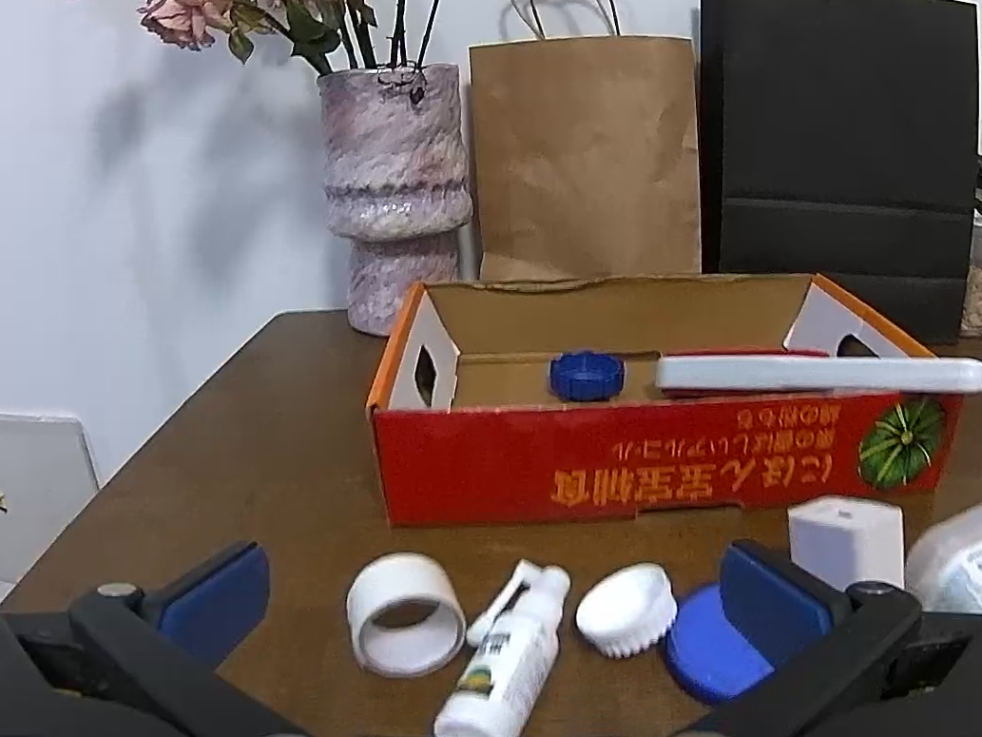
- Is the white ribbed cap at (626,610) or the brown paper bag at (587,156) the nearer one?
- the white ribbed cap
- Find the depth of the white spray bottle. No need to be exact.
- 24cm
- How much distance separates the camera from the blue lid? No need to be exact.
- 26cm
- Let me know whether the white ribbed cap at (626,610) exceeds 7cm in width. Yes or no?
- no
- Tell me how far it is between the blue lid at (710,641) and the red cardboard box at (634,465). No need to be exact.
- 11cm
